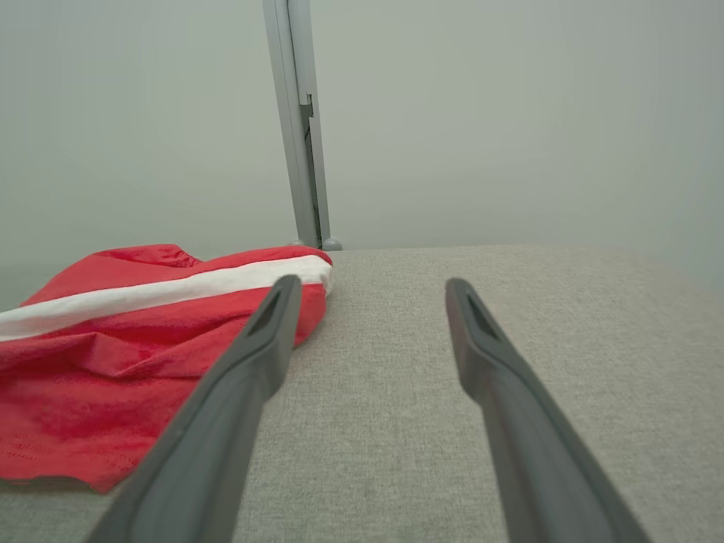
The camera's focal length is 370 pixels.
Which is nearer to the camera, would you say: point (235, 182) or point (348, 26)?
Point (348, 26) is closest.
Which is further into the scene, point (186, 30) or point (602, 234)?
Point (602, 234), by depth.
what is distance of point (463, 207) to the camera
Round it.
Maybe 0.68 m.
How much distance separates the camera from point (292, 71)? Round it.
I'd say 0.59 m.
